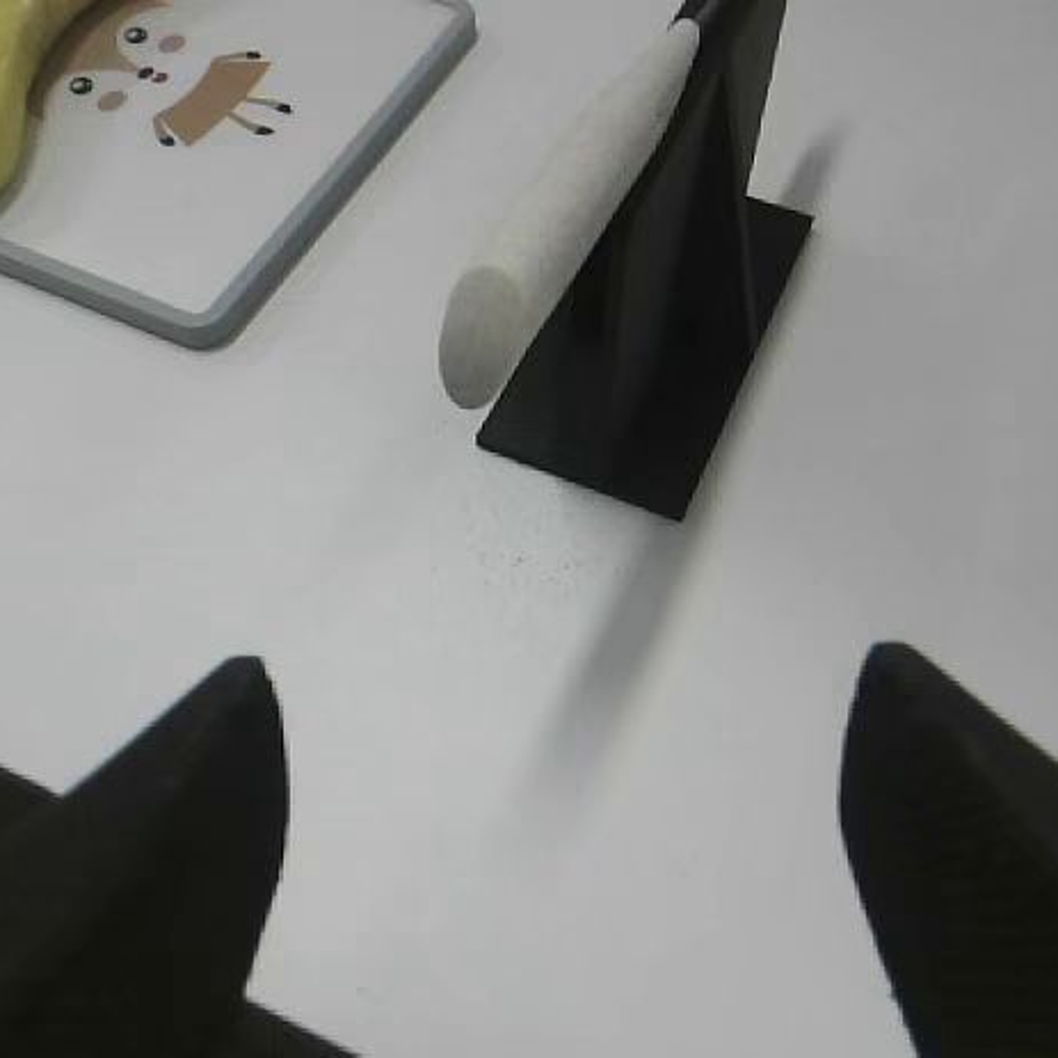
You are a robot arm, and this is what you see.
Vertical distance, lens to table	32 cm.
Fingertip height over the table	21 cm.
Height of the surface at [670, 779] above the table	0 cm.
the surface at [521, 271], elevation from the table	15 cm.
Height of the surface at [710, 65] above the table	12 cm.
